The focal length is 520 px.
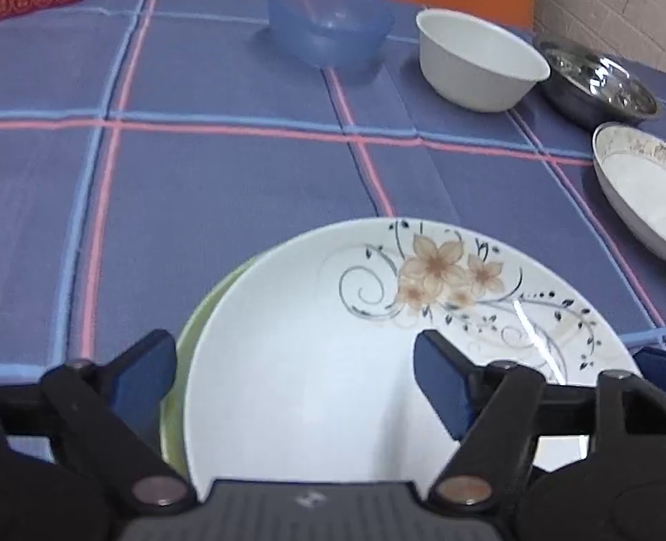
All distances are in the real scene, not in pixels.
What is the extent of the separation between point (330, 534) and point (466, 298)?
18.2 cm

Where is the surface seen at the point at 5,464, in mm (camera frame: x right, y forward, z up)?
(-46, 59, -29)

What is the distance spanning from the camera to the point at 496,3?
3.223ft

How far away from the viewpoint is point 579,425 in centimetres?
9.9

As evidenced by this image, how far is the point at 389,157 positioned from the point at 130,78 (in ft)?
0.60

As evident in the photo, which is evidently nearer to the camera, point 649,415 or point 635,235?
point 649,415

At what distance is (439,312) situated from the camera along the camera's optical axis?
225 millimetres

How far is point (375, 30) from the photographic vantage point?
1.162 ft

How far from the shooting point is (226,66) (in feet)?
1.15

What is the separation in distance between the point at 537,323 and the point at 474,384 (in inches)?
4.77

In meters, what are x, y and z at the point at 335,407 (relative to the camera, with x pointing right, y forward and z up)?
(0.001, 0.181, -0.049)

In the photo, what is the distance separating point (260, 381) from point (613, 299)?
22.3 cm

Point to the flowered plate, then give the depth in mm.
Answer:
[368,363], 196 mm

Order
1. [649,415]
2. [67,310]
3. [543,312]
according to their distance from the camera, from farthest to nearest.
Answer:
[543,312] → [67,310] → [649,415]

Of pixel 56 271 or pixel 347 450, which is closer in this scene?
pixel 347 450

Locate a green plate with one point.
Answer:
(173, 432)

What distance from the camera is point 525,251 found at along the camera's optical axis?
0.949 ft

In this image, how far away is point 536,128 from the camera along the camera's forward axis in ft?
1.33

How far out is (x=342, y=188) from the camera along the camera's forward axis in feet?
0.94
